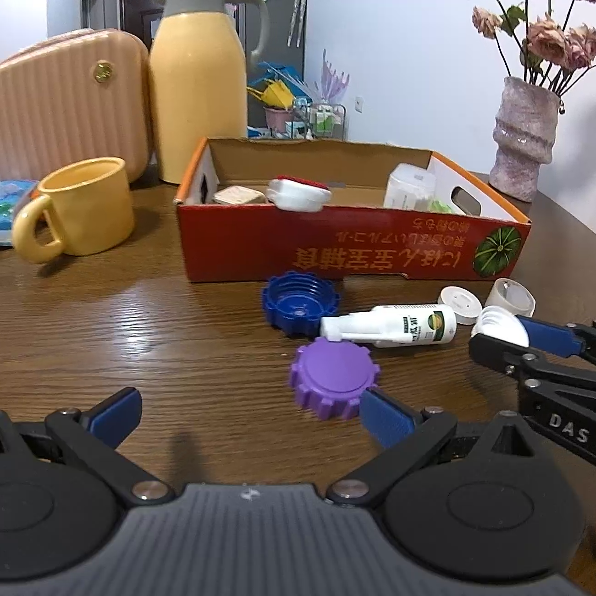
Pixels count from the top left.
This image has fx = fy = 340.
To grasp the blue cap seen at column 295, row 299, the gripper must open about 5.1 cm.
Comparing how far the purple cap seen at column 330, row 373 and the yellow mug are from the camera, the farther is the yellow mug.
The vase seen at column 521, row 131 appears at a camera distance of 41.7 cm.
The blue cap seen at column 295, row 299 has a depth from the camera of 25.2 cm.
